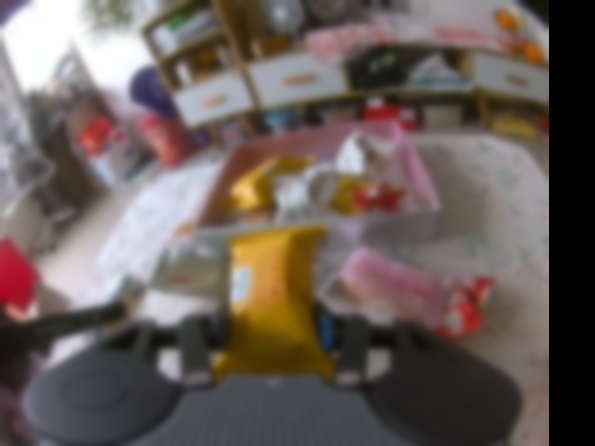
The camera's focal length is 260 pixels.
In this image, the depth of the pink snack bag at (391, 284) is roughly 18 centimetres.
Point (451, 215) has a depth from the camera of 23 centimetres.
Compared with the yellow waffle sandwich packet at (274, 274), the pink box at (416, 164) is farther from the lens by 12 centimetres.
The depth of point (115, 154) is 132 centimetres.
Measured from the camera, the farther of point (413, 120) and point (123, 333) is point (413, 120).
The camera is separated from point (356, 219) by 21 centimetres.
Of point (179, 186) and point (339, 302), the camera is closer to point (339, 302).
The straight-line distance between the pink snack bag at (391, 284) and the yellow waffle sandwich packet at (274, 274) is 11 centimetres.
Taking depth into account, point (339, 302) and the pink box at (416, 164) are 17 centimetres apart.
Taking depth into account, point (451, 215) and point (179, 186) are 45 centimetres apart.
